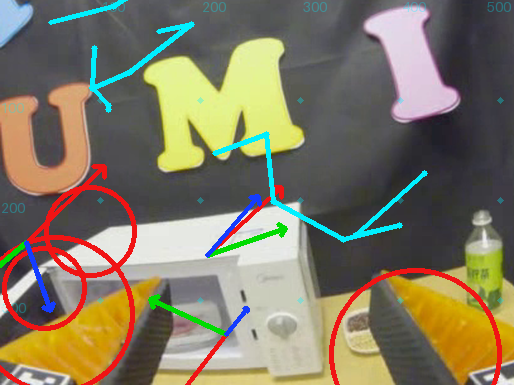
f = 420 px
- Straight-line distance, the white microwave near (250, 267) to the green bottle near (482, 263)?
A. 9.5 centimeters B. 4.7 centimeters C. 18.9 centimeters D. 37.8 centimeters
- D.
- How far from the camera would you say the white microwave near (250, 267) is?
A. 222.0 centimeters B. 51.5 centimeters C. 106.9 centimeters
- B.
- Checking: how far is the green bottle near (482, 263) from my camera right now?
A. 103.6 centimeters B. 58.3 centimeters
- B.
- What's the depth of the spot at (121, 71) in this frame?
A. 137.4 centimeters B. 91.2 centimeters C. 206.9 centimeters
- B.
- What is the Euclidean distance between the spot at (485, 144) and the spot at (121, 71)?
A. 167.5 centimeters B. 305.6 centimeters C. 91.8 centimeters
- C.
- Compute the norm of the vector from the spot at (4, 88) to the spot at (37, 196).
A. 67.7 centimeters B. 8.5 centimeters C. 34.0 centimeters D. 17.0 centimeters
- C.
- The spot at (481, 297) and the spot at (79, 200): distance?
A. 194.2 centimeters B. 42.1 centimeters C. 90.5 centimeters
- C.
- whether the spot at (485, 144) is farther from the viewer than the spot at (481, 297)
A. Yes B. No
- A.
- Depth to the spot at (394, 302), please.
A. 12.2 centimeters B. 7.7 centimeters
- A.
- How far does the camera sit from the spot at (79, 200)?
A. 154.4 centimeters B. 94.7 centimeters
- B.
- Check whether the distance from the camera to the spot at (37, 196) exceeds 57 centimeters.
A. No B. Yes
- B.
